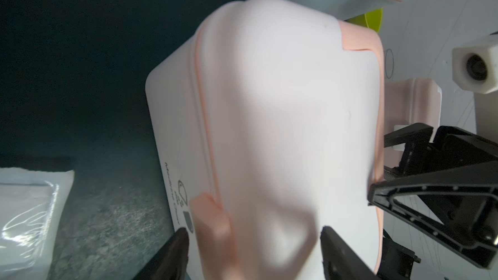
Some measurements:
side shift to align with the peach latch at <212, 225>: left: 20 mm
